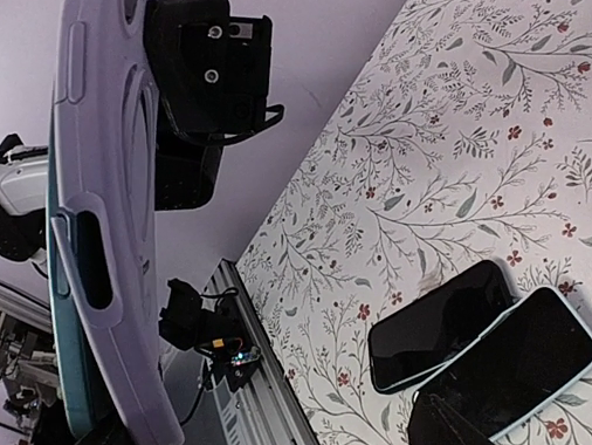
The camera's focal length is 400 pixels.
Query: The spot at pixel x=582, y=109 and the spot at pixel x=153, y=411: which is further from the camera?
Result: spot at pixel x=582, y=109
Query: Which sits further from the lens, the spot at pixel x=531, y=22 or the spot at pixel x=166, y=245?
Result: spot at pixel x=166, y=245
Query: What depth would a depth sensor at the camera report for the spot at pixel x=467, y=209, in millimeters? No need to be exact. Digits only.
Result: 372
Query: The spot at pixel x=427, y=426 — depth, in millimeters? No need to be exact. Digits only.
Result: 83
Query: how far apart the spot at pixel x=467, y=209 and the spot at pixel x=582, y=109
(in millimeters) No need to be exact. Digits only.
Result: 153
